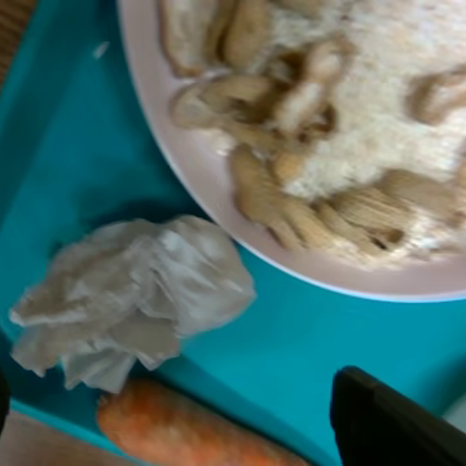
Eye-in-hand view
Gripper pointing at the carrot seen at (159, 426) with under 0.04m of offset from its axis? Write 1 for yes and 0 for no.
0
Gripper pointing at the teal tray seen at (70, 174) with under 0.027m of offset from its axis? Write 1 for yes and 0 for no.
0
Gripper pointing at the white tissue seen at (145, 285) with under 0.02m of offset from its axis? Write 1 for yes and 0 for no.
1
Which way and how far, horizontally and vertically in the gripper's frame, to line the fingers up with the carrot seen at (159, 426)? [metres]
You'd move 0.003m left and 0.057m down.
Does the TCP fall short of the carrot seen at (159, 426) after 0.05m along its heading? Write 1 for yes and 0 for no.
0
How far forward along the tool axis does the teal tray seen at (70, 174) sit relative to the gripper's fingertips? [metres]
The teal tray seen at (70, 174): 0.068m.
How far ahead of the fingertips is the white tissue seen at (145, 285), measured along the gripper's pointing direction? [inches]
1.2in more.
